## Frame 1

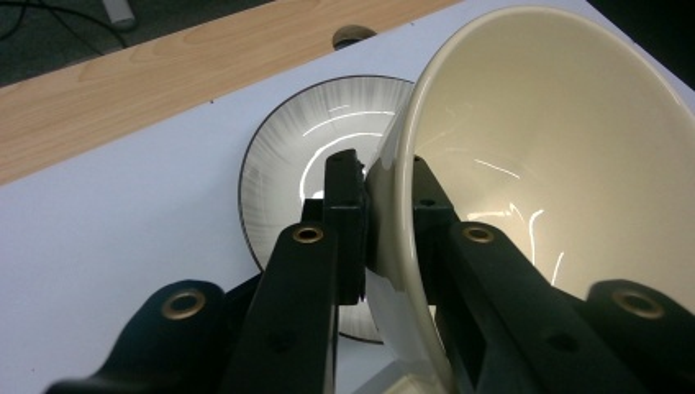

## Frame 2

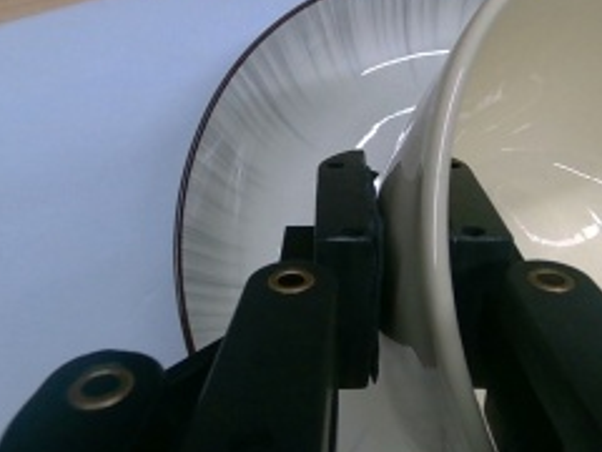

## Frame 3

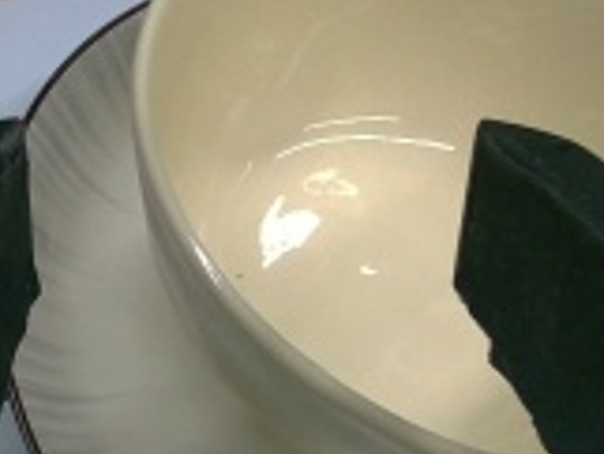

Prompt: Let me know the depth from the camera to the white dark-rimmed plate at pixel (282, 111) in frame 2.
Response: It's roughly 157 millimeters from the lens.

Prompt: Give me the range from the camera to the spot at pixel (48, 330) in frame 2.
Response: I'd say 151 millimeters.

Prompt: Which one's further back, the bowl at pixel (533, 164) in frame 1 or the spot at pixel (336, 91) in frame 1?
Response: The more distant is the spot at pixel (336, 91) in frame 1.

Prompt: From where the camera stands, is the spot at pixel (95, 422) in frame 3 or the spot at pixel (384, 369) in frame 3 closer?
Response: The spot at pixel (95, 422) in frame 3 is the nearer one.

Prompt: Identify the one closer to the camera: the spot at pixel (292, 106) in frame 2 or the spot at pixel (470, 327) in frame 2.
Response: the spot at pixel (470, 327) in frame 2

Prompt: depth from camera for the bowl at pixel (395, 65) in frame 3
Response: It's roughly 193 millimeters from the lens.

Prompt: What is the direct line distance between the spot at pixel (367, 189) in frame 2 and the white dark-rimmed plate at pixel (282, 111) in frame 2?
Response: 69 millimeters

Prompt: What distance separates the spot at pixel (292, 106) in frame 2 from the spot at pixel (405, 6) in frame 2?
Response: They're about 50 millimeters apart.

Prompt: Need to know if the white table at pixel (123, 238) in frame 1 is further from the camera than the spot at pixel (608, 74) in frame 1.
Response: yes

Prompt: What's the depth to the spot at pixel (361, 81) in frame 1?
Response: About 259 millimeters.

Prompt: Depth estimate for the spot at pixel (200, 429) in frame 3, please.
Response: It's roughly 164 millimeters from the lens.

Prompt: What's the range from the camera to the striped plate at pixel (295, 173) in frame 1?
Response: About 244 millimeters from the camera.

